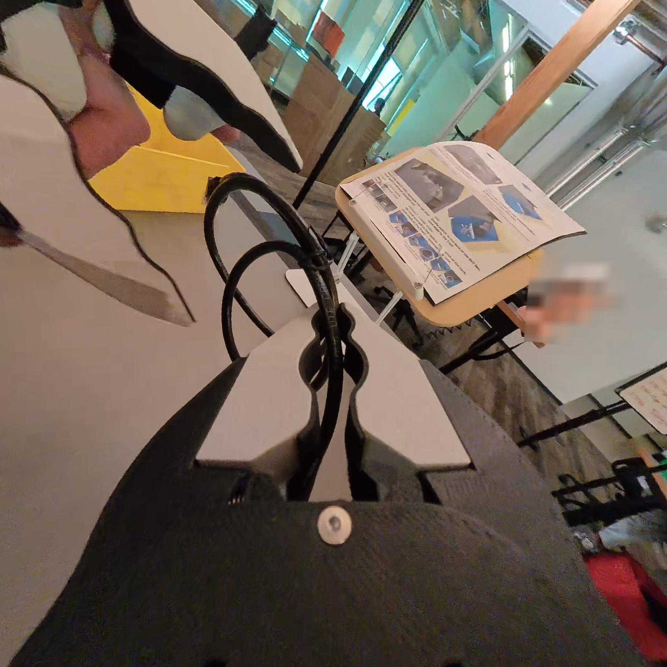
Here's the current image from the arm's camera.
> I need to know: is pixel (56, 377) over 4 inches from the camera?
yep
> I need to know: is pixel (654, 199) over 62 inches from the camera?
yep
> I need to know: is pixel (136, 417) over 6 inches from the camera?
yep
